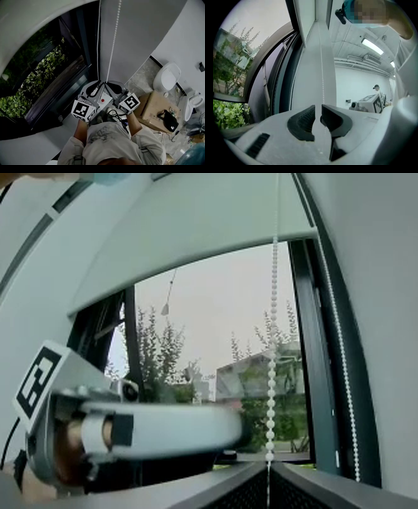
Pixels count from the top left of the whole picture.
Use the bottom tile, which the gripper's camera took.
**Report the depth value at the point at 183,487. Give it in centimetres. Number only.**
6.7

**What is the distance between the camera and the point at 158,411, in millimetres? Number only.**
104

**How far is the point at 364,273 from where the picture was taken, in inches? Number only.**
7.0

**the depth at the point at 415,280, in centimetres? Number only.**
8.1

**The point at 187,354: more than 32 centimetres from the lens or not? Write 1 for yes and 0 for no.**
1

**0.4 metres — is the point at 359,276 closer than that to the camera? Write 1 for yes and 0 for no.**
1

